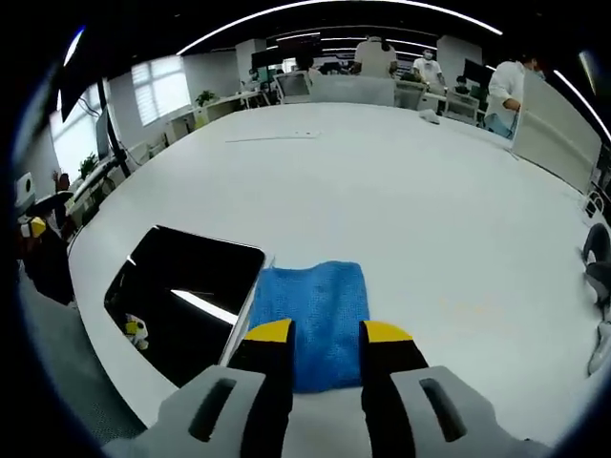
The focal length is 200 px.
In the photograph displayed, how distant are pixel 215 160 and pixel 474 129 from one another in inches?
43.56

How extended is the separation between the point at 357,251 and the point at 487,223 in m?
0.208

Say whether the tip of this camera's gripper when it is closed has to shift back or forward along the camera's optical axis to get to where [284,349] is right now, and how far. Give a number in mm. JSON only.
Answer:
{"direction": "back", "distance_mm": 51}

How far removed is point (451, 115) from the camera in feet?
6.259

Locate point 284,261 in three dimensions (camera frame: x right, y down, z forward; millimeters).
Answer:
(-32, 29, 190)

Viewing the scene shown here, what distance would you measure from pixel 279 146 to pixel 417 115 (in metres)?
0.677

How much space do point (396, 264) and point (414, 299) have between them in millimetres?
39

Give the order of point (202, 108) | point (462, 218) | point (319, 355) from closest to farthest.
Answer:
1. point (319, 355)
2. point (462, 218)
3. point (202, 108)

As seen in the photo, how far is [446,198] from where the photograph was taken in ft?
0.831

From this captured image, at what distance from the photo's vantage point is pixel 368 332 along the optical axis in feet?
0.298

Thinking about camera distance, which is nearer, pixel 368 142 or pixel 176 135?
pixel 368 142

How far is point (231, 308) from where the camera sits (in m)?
0.152

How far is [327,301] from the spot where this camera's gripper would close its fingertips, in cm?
1.3

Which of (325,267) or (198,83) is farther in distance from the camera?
(198,83)

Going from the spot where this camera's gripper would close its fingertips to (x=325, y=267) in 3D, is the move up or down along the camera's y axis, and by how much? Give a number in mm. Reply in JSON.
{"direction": "up", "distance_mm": 26}

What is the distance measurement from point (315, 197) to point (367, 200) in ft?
0.224

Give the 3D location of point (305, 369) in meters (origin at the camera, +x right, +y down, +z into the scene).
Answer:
(-0.007, 0.089, 0.107)

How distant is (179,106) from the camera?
3.501 meters

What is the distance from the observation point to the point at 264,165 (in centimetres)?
34.7

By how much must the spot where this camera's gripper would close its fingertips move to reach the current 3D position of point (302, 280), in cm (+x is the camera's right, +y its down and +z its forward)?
(-2.3, -1.7, 2.9)

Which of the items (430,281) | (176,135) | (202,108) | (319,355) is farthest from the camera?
(176,135)

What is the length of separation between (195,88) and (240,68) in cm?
135.7

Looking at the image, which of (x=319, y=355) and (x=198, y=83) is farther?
(x=198, y=83)

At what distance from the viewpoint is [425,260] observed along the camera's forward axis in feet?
0.595

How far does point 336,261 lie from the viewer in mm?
172

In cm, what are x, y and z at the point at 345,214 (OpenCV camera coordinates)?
(3.3, -2.1, 23.6)

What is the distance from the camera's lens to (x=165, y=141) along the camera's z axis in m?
3.510
